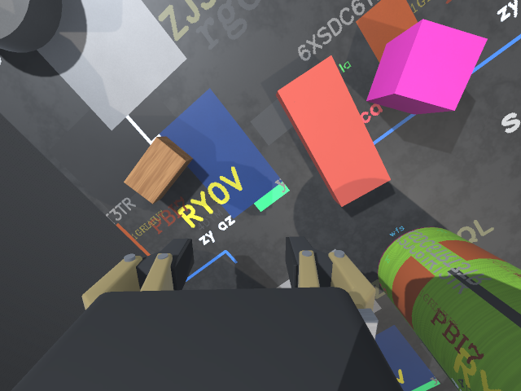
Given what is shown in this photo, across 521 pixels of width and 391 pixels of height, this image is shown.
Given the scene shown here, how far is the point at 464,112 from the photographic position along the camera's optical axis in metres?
0.148

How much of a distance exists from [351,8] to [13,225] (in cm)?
125.2

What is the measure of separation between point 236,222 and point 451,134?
0.155m

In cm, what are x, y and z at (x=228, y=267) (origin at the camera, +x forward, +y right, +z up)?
(18.0, -2.4, -5.6)

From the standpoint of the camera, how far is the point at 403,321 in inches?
7.60

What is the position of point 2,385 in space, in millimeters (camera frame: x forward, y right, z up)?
(1106, -1228, -903)

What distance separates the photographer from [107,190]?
0.164 m

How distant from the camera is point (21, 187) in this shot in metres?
0.837

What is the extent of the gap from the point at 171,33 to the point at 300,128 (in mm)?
95

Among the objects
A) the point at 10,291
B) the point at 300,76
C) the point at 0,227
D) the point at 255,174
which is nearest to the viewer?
the point at 300,76

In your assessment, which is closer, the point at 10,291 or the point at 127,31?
the point at 127,31

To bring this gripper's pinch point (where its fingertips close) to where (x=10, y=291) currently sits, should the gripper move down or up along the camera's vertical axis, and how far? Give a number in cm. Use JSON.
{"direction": "down", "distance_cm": 36.3}

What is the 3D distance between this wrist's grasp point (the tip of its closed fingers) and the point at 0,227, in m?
1.228

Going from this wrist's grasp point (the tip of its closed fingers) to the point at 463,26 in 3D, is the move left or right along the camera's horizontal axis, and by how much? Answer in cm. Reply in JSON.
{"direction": "right", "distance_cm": 12.9}

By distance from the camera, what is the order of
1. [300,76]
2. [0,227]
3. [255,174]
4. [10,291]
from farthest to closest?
[10,291] → [0,227] → [255,174] → [300,76]

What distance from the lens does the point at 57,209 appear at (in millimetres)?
859

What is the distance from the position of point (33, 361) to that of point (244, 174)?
5.155 ft

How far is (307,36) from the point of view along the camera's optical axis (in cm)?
13.7

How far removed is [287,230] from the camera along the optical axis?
171 millimetres

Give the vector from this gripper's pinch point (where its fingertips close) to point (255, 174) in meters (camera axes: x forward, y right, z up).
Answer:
(0.027, 0.009, 0.045)

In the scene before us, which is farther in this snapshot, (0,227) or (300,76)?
(0,227)

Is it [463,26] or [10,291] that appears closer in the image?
[463,26]

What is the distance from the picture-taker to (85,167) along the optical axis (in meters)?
0.159

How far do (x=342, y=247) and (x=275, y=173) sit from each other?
0.076 m

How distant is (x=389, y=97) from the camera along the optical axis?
0.124 metres

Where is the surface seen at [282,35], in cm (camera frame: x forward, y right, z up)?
(13.7, 1.3, 9.4)

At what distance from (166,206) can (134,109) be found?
67 mm
